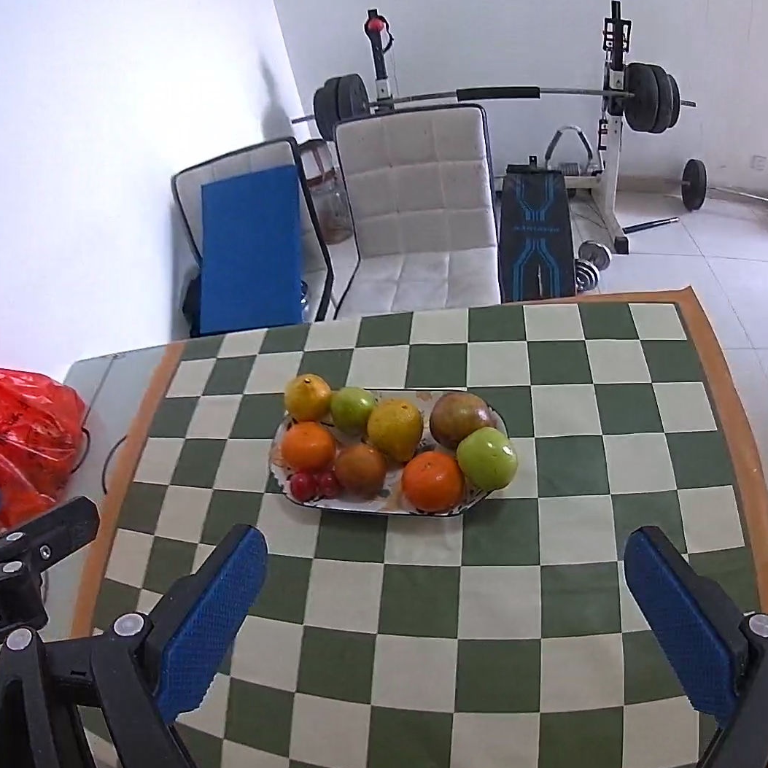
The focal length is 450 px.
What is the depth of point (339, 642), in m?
0.395
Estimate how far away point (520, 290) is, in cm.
154.2
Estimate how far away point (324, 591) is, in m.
0.428
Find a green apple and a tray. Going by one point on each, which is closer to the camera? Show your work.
Green apple: pixel (485, 454), depth ≈ 41.8 cm
Tray: pixel (388, 504), depth ≈ 46.1 cm
Comparison: 41.8 < 46.1
Closer to the camera: green apple
